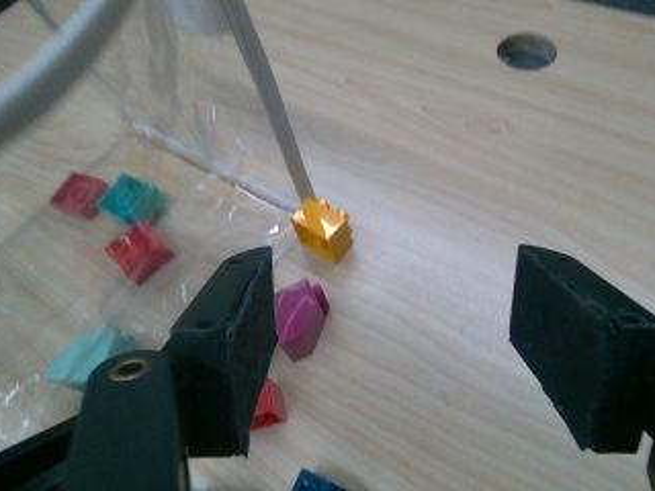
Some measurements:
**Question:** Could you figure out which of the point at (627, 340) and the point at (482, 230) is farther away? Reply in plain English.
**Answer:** Farther: the point at (482, 230)

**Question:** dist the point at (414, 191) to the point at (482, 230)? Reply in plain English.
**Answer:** They're about 5.5 cm apart.

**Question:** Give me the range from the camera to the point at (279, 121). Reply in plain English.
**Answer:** Maybe 23.7 cm.

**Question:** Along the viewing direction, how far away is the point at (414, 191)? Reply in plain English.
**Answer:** Its depth is about 31.5 cm.

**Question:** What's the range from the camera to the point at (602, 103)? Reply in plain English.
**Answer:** The depth is 32.9 cm.

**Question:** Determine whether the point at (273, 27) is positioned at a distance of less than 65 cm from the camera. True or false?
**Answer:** true

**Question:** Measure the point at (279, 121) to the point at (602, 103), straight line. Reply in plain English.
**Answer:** 25.9 cm or so.

